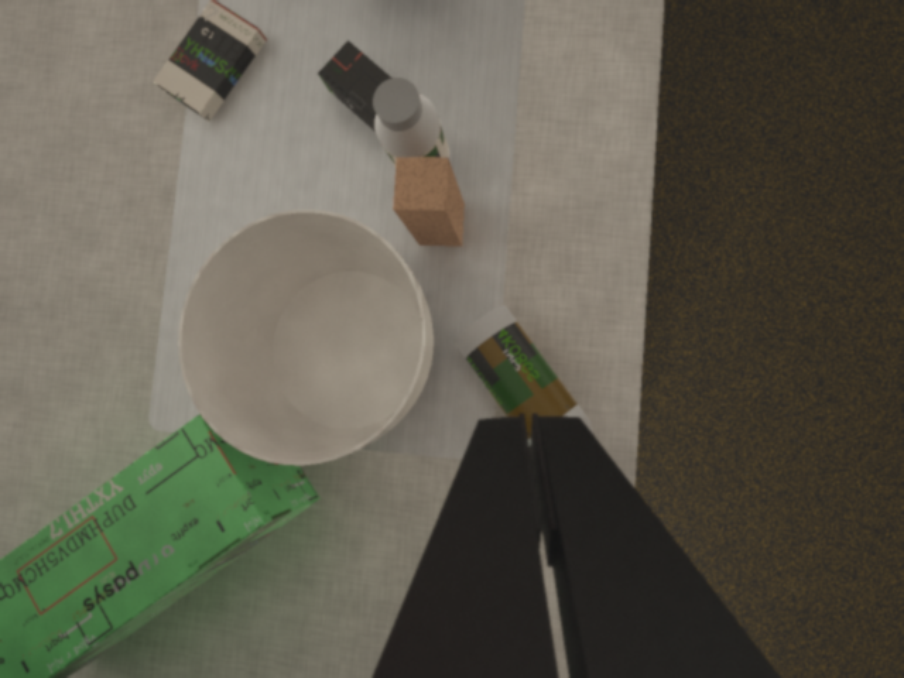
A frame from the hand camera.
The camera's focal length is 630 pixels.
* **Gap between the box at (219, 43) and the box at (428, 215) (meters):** 0.194
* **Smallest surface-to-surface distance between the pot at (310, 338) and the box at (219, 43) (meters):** 0.159
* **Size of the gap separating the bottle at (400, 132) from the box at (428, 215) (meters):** 0.012
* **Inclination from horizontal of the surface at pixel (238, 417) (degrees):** 85
